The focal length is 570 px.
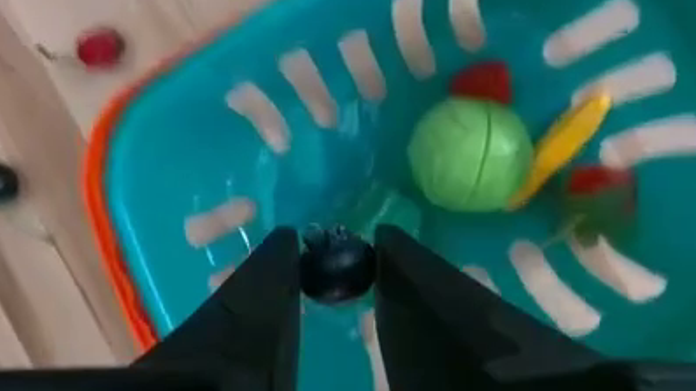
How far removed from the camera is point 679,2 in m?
0.204

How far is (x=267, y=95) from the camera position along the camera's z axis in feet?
0.829

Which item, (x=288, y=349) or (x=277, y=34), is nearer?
(x=288, y=349)

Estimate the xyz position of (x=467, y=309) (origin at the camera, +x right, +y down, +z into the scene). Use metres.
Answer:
(0.015, 0.014, 0.075)

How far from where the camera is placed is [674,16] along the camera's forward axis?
209mm

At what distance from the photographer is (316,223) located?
0.282m

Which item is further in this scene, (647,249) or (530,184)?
(530,184)

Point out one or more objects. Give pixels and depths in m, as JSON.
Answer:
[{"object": "green ball", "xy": [470, 153], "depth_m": 0.237}, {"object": "small dark ball", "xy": [333, 263], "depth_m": 0.099}]

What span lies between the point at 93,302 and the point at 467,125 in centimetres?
20.5

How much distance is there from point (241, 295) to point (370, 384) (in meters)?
0.196

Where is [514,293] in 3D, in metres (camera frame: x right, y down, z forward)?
(0.076, 0.045, 0.278)

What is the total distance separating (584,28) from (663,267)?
0.342 ft

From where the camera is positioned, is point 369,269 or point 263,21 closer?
point 369,269

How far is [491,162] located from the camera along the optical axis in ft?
0.777

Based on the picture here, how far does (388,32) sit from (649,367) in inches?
9.02

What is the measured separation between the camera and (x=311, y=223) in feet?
0.926

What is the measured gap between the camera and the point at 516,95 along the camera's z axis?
27.2cm

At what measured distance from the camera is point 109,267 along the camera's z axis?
0.205 m
